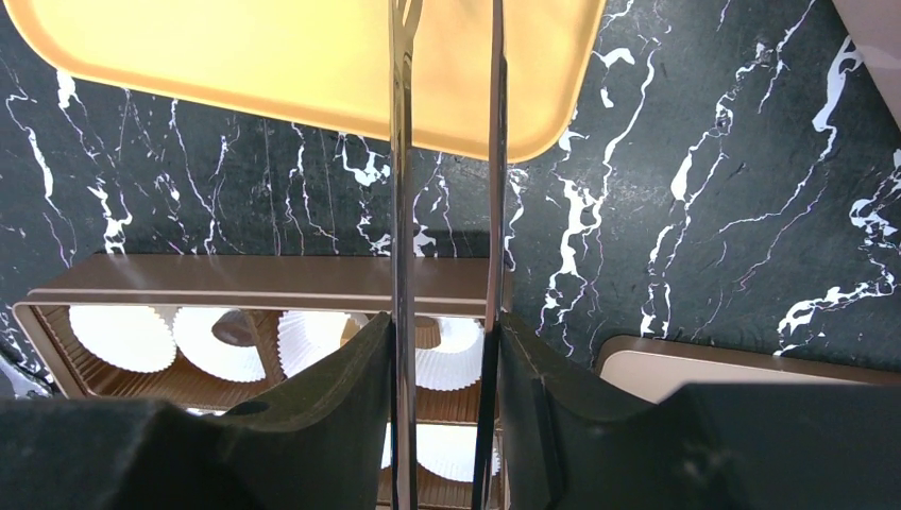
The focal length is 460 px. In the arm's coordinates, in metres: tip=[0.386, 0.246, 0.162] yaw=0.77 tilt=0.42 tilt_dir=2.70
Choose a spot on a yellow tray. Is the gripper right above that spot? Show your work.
Yellow tray: pixel (283, 58)
Going straight down, the gripper lands at: (482, 182)
Offset right in the image ≈ -0.111 m
Offset up in the image ≈ 0.068 m
Image right, in the arm's axes = (cos(yaw), sin(yaw)) = (cos(0.77), sin(0.77)) = (0.718, 0.696)
Image up, in the arm's axes = (-sin(yaw), cos(yaw)) = (-0.696, 0.718)
Move = offset right × image right + offset up × image up = -0.111 × (0.718, 0.696) + 0.068 × (-0.696, 0.718) = (-0.127, -0.028) m
New position = tip + move = (0.386, 0.246) + (-0.127, -0.028) = (0.259, 0.218) m
Length of the move = √((-0.127)² + (-0.028)²) = 0.130 m
Lined up (within 0.02 m)? 0.130 ≥ 0.02, so no
